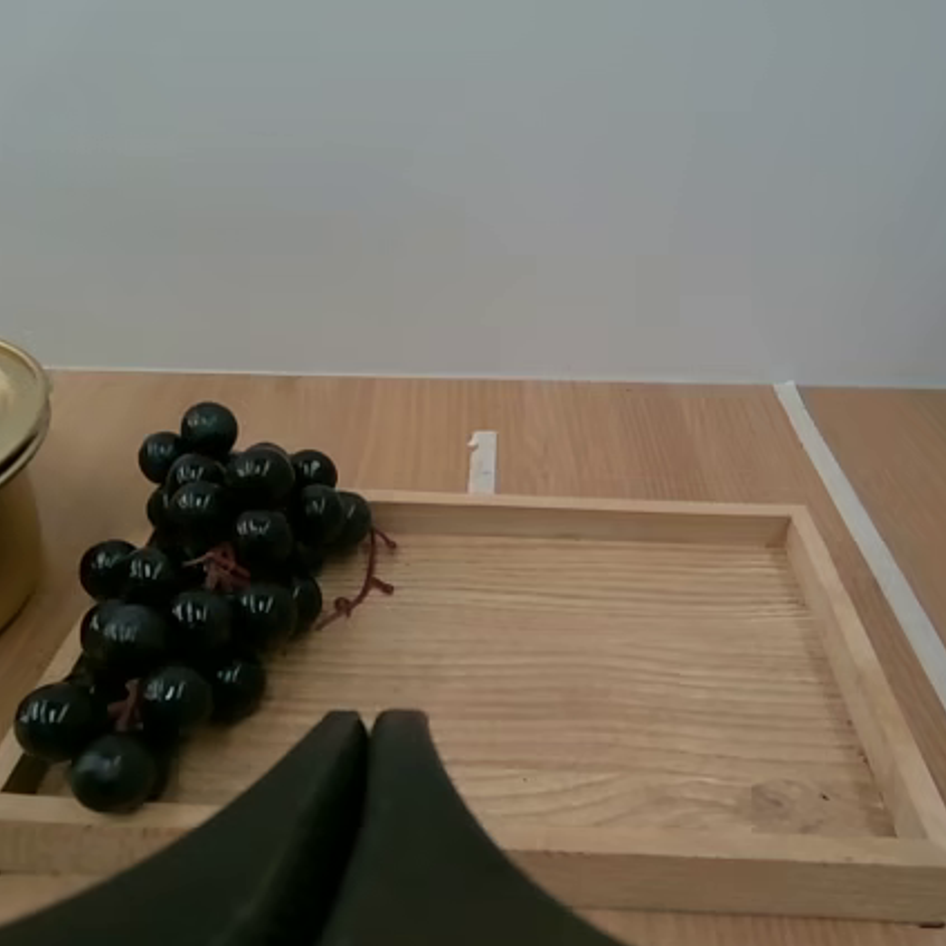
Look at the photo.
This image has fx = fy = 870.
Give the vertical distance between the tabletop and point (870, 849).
2.3cm
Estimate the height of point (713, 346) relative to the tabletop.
2.2cm
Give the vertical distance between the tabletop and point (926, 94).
14.8cm
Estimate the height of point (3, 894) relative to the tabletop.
0.0cm
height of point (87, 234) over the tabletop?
7.8cm
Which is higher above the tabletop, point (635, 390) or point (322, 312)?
point (322, 312)
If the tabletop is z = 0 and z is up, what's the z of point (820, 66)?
15.8cm
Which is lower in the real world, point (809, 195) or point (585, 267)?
point (585, 267)
